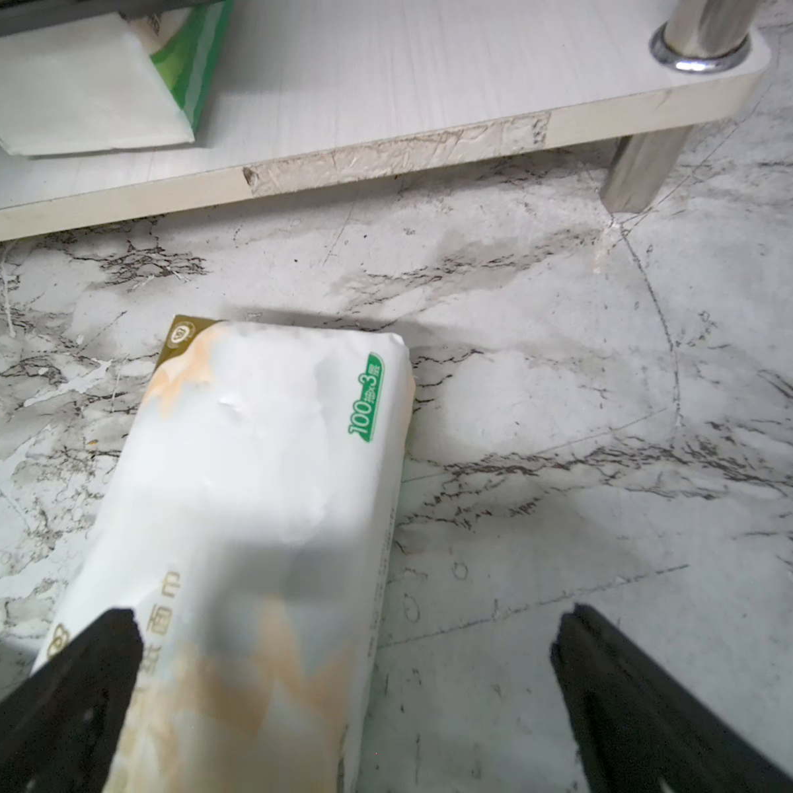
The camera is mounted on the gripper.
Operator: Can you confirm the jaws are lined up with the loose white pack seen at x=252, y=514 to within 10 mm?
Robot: no
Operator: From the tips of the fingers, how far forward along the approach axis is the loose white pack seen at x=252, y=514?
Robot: 34 mm
